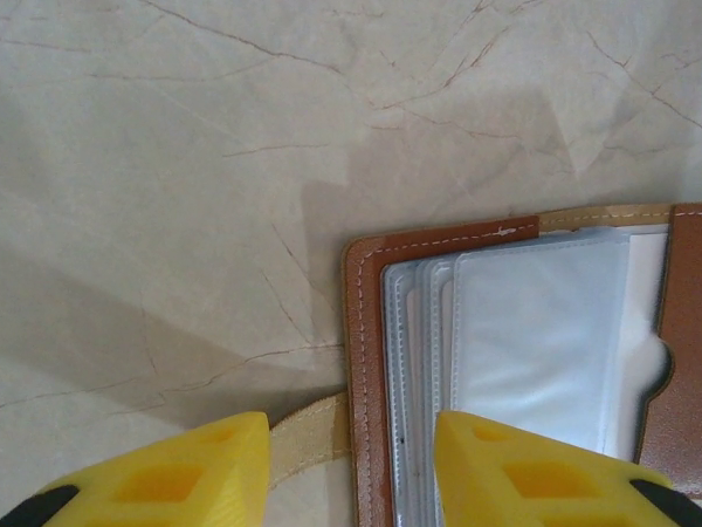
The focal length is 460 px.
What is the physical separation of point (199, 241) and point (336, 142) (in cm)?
3.9

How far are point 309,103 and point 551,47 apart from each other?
6.7cm

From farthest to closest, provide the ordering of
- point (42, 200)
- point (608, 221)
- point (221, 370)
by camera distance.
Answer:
point (608, 221), point (221, 370), point (42, 200)

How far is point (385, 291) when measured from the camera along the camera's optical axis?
4.48 inches

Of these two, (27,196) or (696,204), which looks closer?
(27,196)

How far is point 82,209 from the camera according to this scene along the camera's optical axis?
0.093 meters

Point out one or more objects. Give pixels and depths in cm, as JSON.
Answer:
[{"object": "table", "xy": [155, 154], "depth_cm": 9.5}]

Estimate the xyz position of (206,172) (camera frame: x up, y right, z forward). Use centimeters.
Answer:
(2.0, -3.1, 9.9)

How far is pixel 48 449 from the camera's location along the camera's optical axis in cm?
10.2

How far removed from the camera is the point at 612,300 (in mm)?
132

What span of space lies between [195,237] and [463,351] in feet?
0.237

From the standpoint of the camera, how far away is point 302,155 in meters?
0.105

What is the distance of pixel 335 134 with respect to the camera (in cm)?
10.6

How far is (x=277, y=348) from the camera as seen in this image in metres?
0.115

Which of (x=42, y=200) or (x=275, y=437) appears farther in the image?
(x=275, y=437)

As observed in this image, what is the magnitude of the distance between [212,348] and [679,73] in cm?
15.3

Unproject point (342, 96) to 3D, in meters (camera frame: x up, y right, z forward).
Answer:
(0.038, -0.002, 0.104)

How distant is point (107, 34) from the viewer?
0.284 ft
